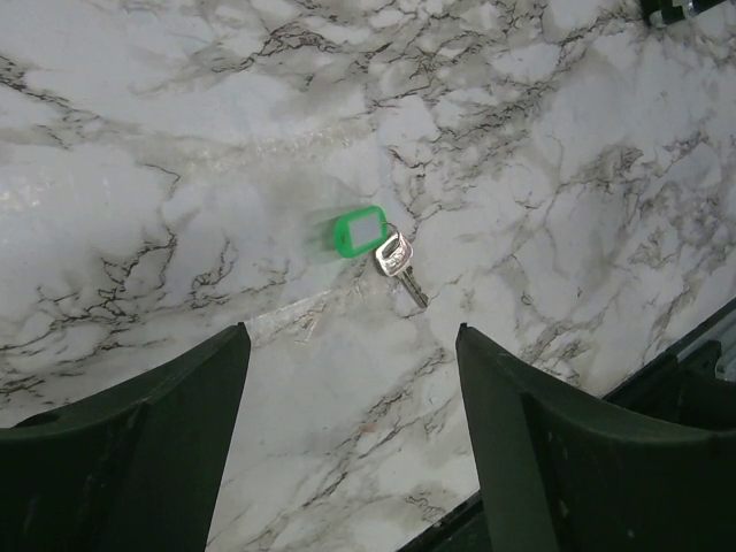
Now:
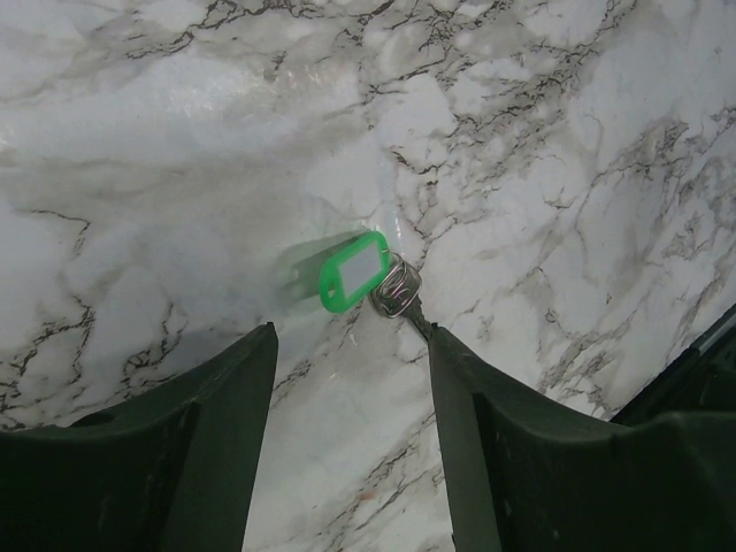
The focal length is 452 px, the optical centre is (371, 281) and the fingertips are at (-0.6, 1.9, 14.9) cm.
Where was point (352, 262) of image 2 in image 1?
[358, 224]
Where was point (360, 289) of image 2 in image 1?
[364, 246]
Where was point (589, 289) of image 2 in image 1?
[560, 281]
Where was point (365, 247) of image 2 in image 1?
[368, 215]
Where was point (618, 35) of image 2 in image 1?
[571, 76]
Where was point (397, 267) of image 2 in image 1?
[393, 237]
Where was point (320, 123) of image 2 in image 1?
[336, 124]
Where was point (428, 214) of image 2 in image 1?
[418, 199]
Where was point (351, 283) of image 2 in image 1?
[358, 239]
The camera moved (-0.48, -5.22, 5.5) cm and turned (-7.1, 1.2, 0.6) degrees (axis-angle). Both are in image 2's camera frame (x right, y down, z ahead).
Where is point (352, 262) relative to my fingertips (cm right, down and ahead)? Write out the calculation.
Same point in image 1: (358, 224)
Lens distortion: small
Corrected for the turn = (358, 224) rotated by (7.1, -1.2, -0.6) degrees = (347, 166)
Parallax in y = 166 - 262 = -96 px
Pixels from centre = 166 - 281 = -115 px
Depth = (focal length × move down - pixels from centre × move ahead) / parallax = (452 × (-5.22) - (-115) × 5.5) / (-96) = (-2359.44 - (-632.5)) / (-96) = -1726.94 / (-96) = 18.0 cm
Right of the camera = (x - centre x) × depth / focal length = (352 - 371) × 18.0 / 452 = -0.8 cm
Down from the camera = (y - centre y) × depth / focal length = (262 - 281) × 18.0 / 452 = -0.8 cm
From the fingertips = (right, down, depth) - fingertips = (-0.8, -0.8, 18.0) - (-0.6, 1.9, 14.9) = (-0.2, -2.7, 3.1) cm
Is that point where the fingertips would close? no
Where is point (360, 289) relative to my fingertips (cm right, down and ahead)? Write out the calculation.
Same point in image 1: (364, 246)
Lens distortion: small
Corrected for the turn = (364, 246) rotated by (7.1, -1.2, -0.6) degrees = (354, 189)
Parallax in y = 189 - 289 = -100 px
Pixels from centre = 189 - 281 = -92 px
Depth = (focal length × move down - pixels from centre × move ahead) / parallax = (452 × (-5.22) - (-92) × 5.5) / (-100) = (-2359.44 - (-506)) / (-100) = -1853.44 / (-100) = 18.5 cm
Right of the camera = (x - centre x) × depth / focal length = (360 - 371) × 18.5 / 452 = -0.5 cm
Down from the camera = (y - centre y) × depth / focal length = (289 - 281) × 18.5 / 452 = 0.3 cm
From the fingertips = (right, down, depth) - fingertips = (-0.5, 0.3, 18.5) - (-0.6, 1.9, 14.9) = (0.1, -1.6, 3.6) cm
Is that point where the fingertips would close? no
